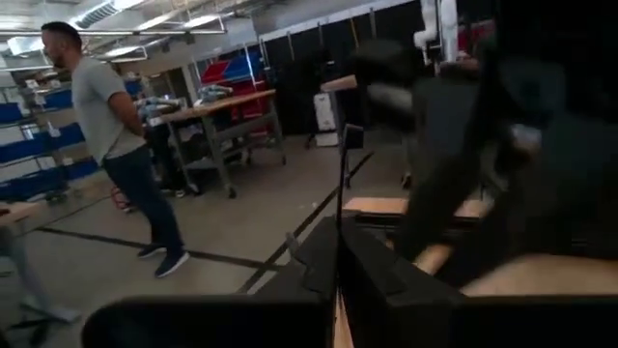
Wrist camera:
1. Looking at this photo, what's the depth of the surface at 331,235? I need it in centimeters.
8.8 cm
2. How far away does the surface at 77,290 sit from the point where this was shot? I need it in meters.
2.209 m
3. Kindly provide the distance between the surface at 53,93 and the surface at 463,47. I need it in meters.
5.039 m
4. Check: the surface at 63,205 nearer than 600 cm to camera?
Yes
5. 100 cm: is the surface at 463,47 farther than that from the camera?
Yes
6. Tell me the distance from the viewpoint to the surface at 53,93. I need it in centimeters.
423.1 cm
